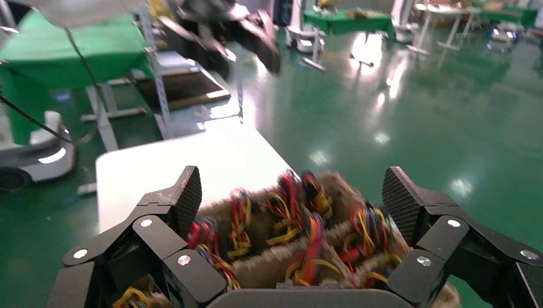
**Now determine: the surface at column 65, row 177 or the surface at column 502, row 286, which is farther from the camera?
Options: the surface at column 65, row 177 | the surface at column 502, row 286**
the surface at column 65, row 177

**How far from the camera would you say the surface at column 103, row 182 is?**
3 feet.

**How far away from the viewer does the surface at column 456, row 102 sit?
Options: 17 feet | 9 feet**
9 feet

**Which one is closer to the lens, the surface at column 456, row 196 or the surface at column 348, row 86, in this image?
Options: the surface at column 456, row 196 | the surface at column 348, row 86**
the surface at column 456, row 196

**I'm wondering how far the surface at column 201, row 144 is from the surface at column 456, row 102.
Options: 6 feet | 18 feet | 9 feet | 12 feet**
9 feet

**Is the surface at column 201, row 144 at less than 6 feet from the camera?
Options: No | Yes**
Yes

